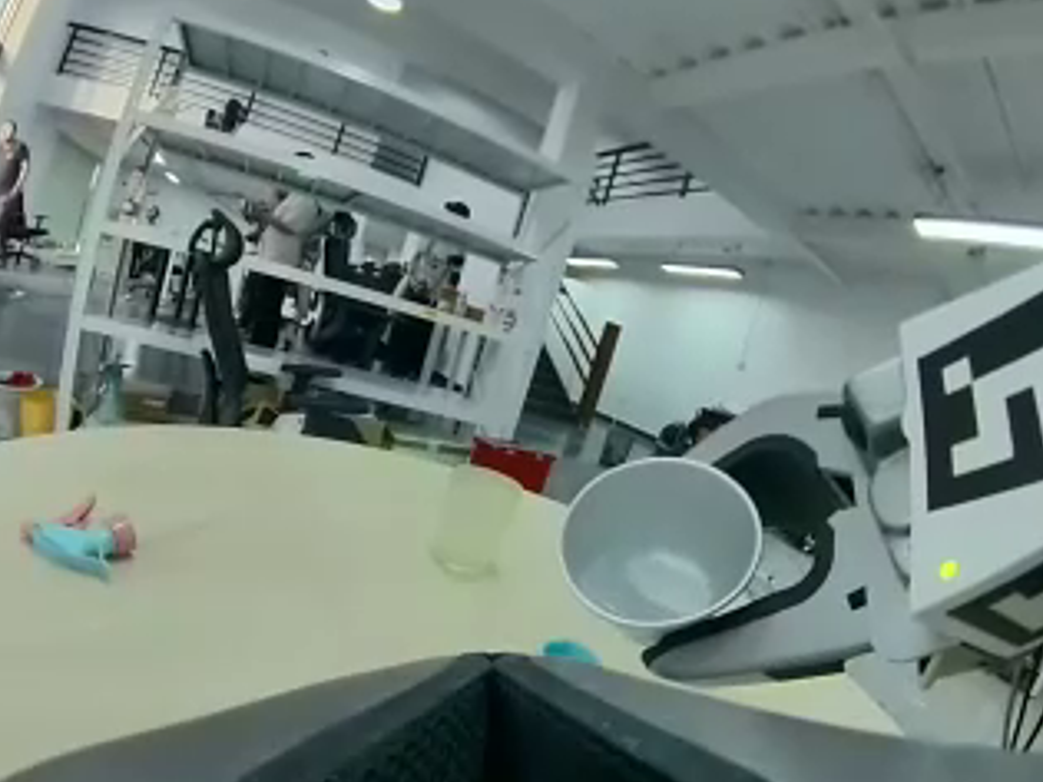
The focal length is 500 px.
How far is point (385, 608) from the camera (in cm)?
40.8
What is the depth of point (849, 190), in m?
3.026
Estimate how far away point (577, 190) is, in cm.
256.2
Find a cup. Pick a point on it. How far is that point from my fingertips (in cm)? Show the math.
Where the fingertips would meet: pixel (515, 649), depth ≈ 11.0 cm
Cup: pixel (663, 548), depth ≈ 21.6 cm
Ahead = object depth − fingertip depth = 21.6 − 11.0 = 10.6 cm
Right of the fingertips ≈ 7.5 cm
Down from the fingertips ≈ 0.5 cm
Straight-line distance = √(ahead² + right² + down²) = √(10.6² + 7.5² + 0.5²) = 13.0 cm
